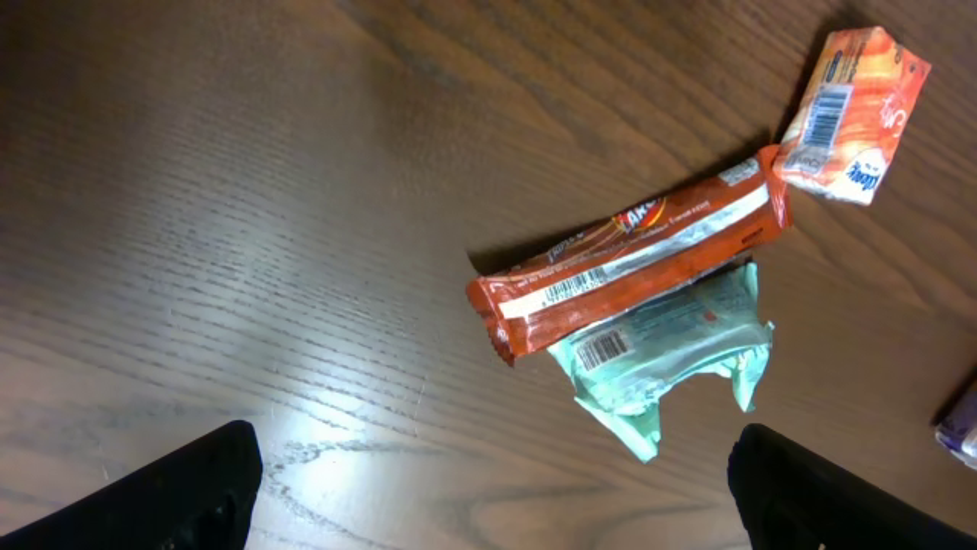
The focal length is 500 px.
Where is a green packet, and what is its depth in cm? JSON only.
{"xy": [663, 344], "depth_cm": 24.3}
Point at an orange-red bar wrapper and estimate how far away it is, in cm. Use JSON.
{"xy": [634, 251], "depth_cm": 24.3}
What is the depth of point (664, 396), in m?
0.30
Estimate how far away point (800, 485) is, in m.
0.07
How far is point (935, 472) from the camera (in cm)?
38.8
